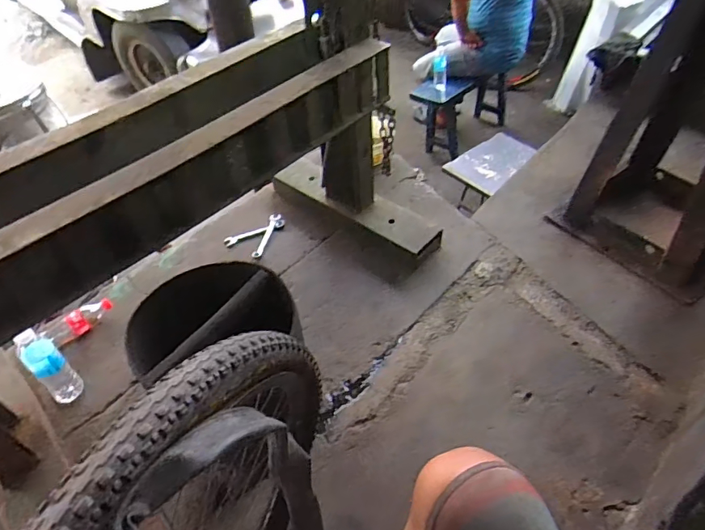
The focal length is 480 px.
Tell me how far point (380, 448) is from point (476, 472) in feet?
1.82

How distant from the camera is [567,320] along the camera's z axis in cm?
114.0

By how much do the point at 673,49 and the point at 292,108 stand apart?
2.600 feet

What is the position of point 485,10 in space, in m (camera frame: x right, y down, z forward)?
(0.682, -1.301, 2.450)

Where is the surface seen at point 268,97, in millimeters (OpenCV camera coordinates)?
(-150, -301, 859)

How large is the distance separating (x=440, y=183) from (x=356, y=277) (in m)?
1.69

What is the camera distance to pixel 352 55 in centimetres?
97.3

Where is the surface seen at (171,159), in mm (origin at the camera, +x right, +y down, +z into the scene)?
(-289, -170, 766)

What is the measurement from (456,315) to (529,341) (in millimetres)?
179

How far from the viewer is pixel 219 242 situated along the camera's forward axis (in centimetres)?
139.2

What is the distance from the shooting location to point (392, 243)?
1316 millimetres

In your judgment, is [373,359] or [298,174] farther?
[298,174]

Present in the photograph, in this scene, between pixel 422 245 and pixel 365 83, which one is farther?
pixel 422 245

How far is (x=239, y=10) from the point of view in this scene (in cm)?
157.4

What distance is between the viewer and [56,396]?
1.07 m

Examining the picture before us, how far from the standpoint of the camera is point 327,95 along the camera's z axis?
958mm

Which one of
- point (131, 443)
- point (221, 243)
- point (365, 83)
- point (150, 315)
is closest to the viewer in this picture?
point (131, 443)

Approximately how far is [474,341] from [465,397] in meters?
0.14

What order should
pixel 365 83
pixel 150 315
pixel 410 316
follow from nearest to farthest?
pixel 150 315, pixel 365 83, pixel 410 316

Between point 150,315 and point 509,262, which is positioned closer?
point 150,315

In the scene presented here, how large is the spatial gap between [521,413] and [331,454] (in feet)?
1.32

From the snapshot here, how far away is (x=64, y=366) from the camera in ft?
3.33

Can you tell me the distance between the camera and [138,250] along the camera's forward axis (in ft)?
2.59
